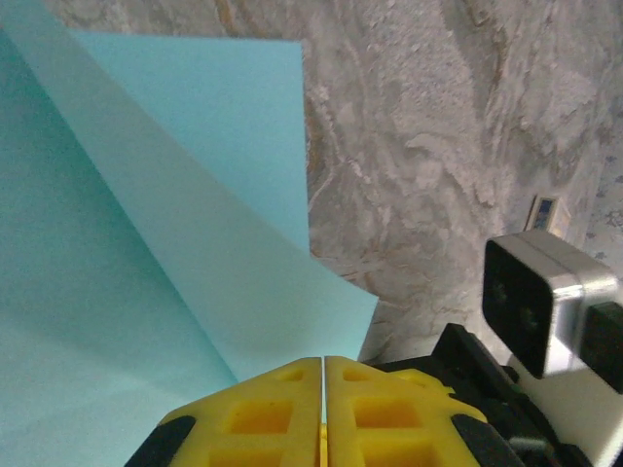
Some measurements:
| the sheet at (147, 244) depth (from camera) (mm) | 98 |
| the spot at pixel (34, 276) camera range (mm) | 82 |
| the small card at (544, 215)/the spot at pixel (462, 391) farther from lens | small card at (544, 215) |
| the spot at pixel (504, 64) observed depth (mm) | 221 |
